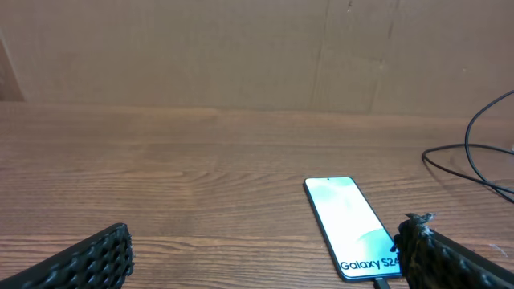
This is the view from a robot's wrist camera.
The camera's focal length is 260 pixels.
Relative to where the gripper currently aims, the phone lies 114 millimetres to the right and 152 millimetres down.
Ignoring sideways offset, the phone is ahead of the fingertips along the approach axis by 148 millimetres.
